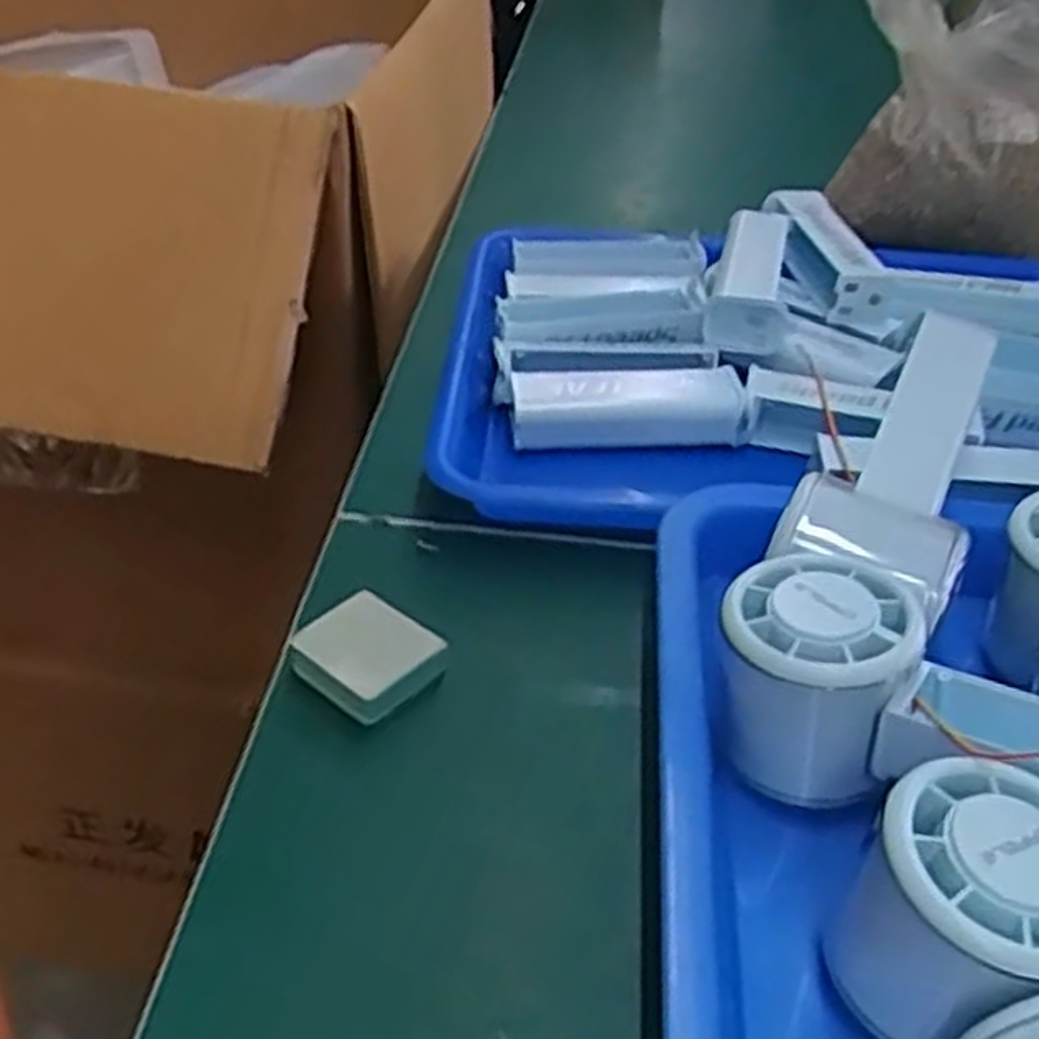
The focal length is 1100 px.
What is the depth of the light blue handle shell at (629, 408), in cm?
48.5
